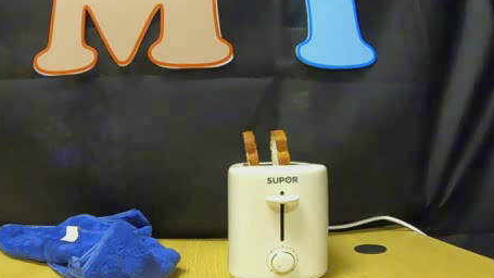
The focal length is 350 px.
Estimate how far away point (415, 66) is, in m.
0.622
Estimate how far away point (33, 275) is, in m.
0.426
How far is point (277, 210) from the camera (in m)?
0.422
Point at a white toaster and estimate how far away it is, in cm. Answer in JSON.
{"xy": [277, 192], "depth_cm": 42.1}
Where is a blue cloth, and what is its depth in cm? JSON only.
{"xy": [117, 257], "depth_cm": 40.8}
